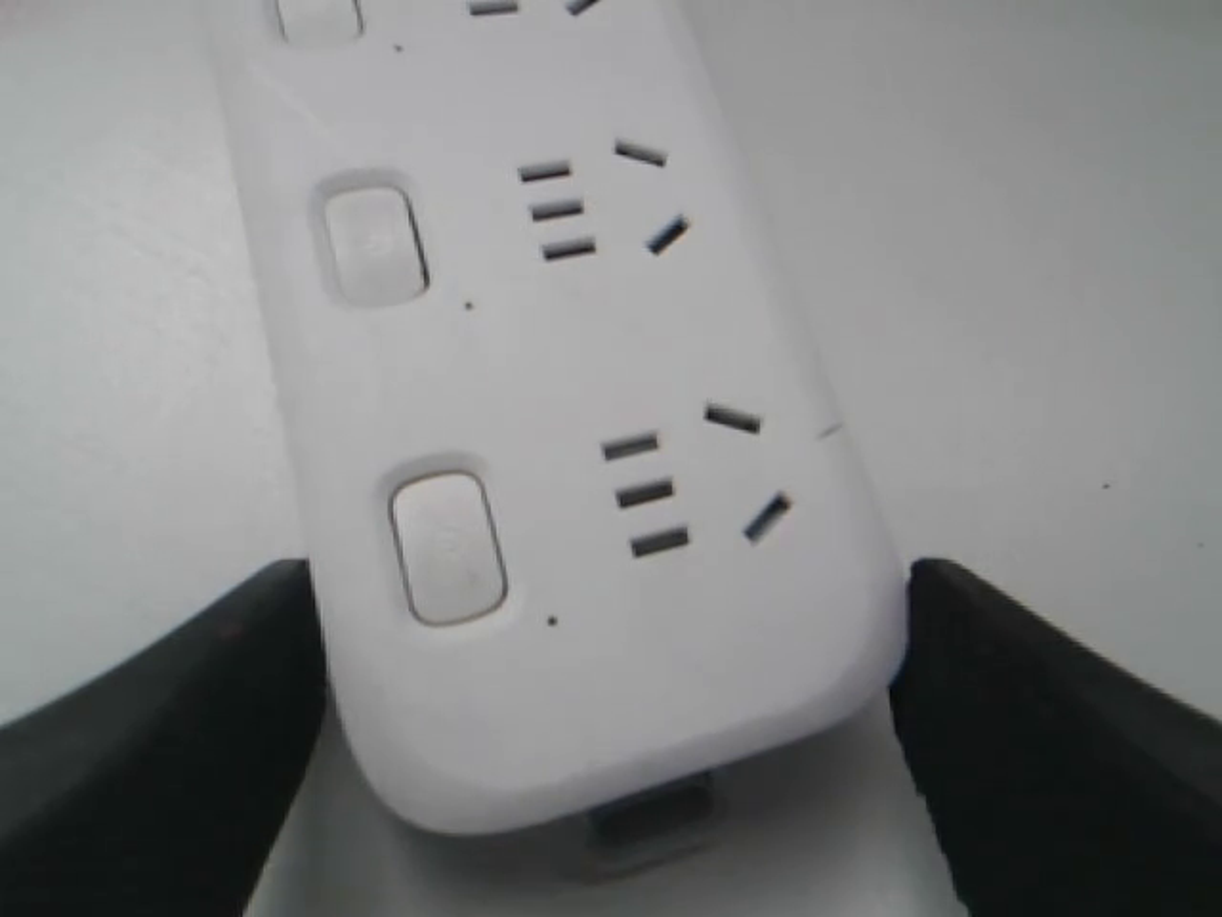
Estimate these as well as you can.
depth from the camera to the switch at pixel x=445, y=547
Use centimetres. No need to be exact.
10 centimetres.
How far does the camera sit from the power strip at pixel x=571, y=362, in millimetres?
108 millimetres.
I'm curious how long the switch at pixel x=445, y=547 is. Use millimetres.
16 millimetres.
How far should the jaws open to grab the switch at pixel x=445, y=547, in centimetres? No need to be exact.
1 centimetre.
